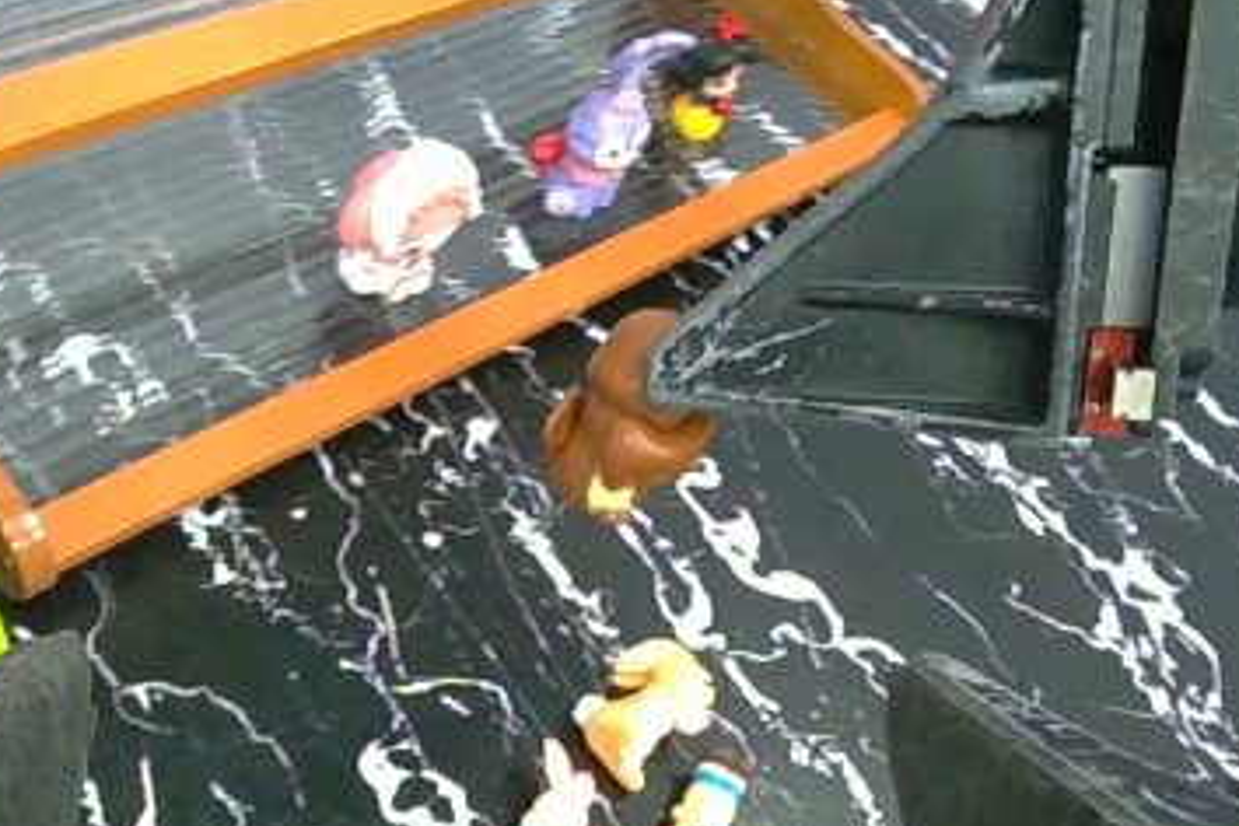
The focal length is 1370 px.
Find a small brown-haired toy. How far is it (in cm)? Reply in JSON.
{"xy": [614, 442], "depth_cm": 28.7}
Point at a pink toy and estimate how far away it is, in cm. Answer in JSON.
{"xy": [418, 190], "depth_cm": 48.2}
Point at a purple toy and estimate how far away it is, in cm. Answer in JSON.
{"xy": [582, 155], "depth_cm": 54.8}
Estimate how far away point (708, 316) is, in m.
0.266
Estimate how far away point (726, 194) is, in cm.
60.7
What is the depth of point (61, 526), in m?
0.428
